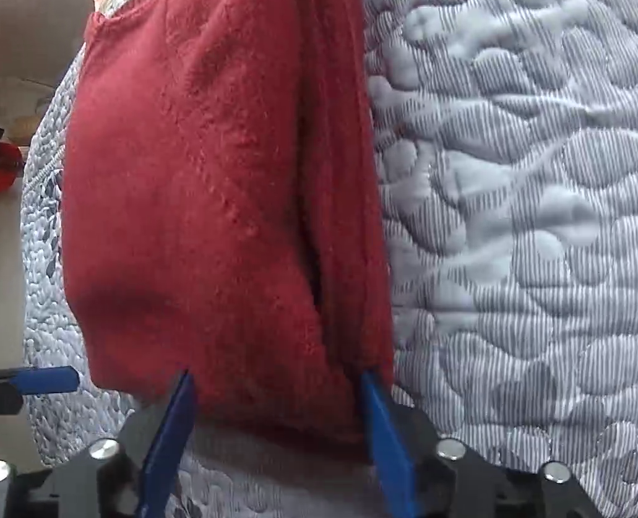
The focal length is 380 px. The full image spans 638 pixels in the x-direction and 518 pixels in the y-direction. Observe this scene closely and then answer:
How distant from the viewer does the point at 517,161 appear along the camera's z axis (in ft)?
0.34

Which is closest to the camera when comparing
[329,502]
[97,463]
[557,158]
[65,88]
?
[97,463]

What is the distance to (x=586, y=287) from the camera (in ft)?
0.30

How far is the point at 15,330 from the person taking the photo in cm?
180.4

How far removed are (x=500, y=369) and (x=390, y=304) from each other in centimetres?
4.1

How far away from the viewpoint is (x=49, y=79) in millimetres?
1958

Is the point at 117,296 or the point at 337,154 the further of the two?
the point at 117,296

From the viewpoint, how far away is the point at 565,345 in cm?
9.4

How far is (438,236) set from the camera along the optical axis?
11.8cm

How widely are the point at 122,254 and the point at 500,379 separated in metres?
0.16

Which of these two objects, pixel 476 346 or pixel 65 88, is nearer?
pixel 476 346

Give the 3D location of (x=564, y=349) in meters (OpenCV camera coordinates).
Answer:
(0.075, 0.025, 0.094)

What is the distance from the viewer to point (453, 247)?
11.5 cm

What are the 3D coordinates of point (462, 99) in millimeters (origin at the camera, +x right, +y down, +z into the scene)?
(47, -52, 109)

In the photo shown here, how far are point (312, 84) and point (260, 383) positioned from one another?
10.1 cm

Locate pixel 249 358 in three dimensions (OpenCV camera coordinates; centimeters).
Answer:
(-2.2, 3.2, 11.6)

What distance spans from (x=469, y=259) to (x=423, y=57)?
0.07 metres

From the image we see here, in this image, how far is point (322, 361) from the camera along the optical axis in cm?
11.1

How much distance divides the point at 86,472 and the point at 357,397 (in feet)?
0.27

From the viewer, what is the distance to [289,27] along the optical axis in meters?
0.11

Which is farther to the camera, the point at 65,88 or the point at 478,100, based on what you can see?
the point at 65,88

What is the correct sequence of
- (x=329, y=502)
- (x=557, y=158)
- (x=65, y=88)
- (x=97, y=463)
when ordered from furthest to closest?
(x=65, y=88) → (x=329, y=502) → (x=557, y=158) → (x=97, y=463)

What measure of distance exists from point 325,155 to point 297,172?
1.1 centimetres
